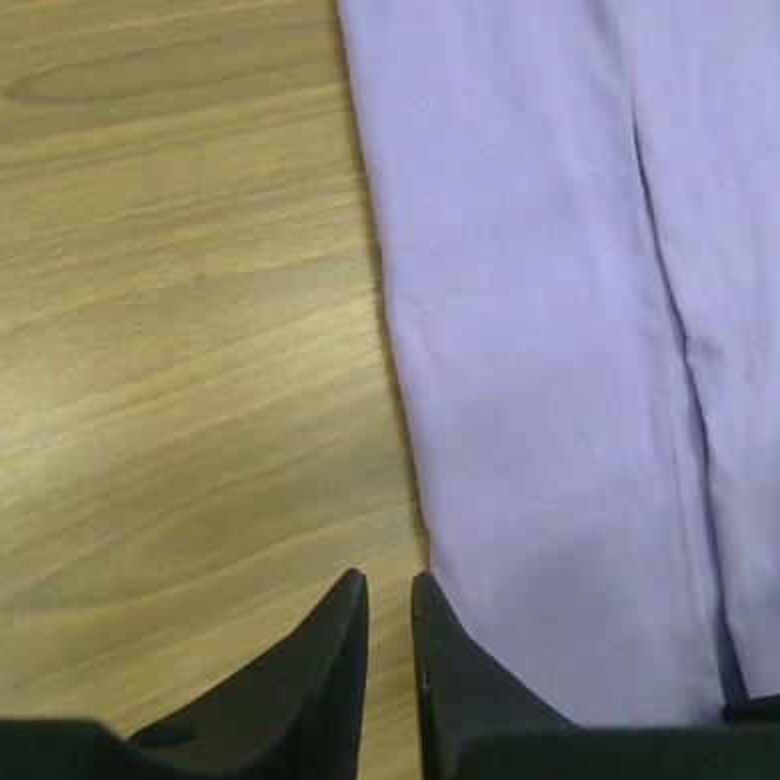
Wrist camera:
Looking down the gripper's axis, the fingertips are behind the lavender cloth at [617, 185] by 8.3 inches.
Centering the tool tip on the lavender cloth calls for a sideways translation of 3.3 inches to the right.
